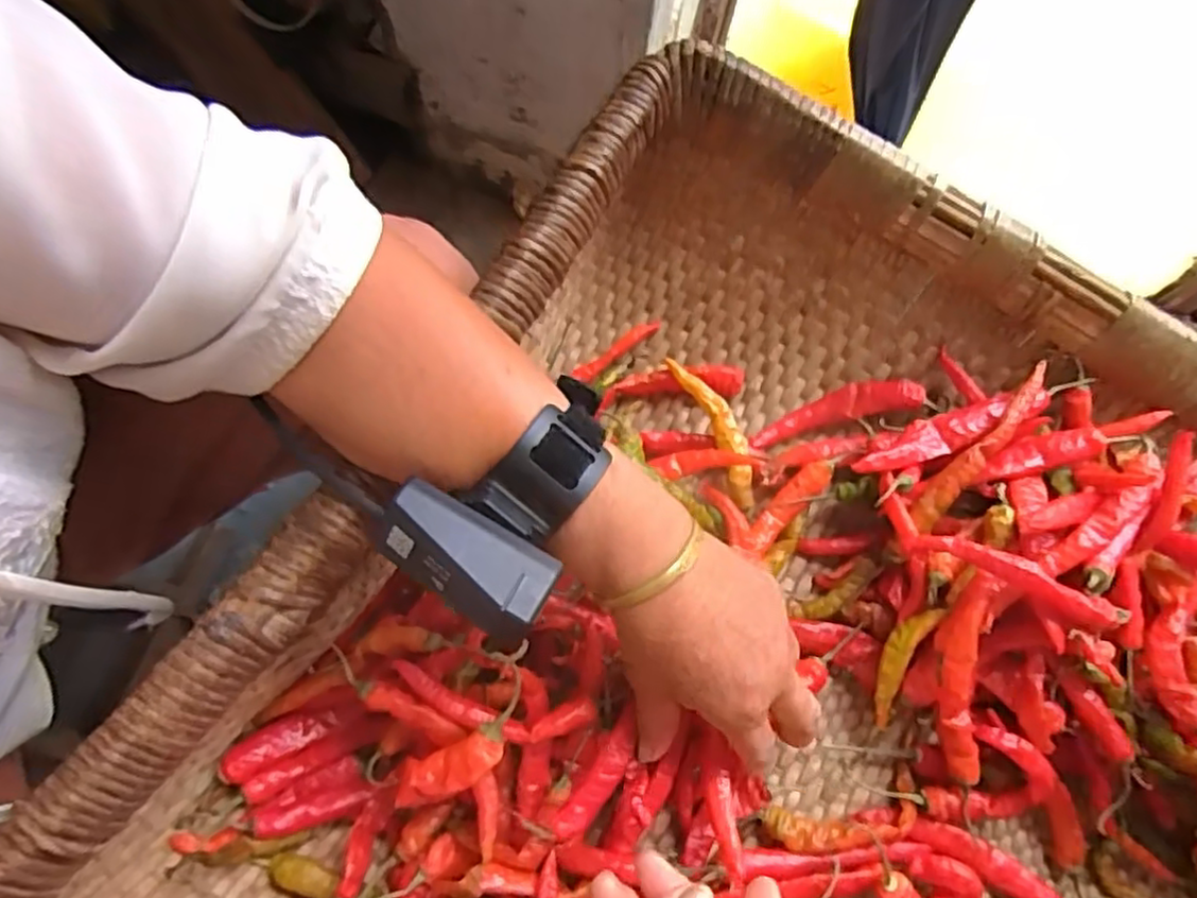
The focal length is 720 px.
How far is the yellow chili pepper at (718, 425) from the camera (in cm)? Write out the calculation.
Edges: (669, 358), (747, 512)
True size: about 10.1 cm
Apparent size = sqrt((747 - 669)^2 + (512 - 358)^2) = 173 px
Depth = focal length * true size / apparent size = 720 * 10.1 / 173 = 42.0 cm
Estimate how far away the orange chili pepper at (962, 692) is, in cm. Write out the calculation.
Edges: (978, 571), (958, 782)
True size: about 10.3 cm
Apparent size = sqrt((978 - 958)^2 + (782 - 571)^2) = 212 px
Depth = focal length * true size / apparent size = 720 * 10.3 / 212 = 35.0 cm
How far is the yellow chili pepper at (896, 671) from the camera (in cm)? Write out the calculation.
Edges: (938, 608), (876, 727)
True size: about 6.9 cm
Apparent size = sqrt((938 - 876)^2 + (727 - 608)^2) = 134 px
Depth = focal length * true size / apparent size = 720 * 6.9 / 134 = 37.1 cm
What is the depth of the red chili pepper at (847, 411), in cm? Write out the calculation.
Edges: (750, 441), (926, 392)
True size: about 11.0 cm
Apparent size = sqrt((926 - 750)^2 + (441 - 392)^2) = 183 px
Depth = focal length * true size / apparent size = 720 * 11.0 / 183 = 43.3 cm
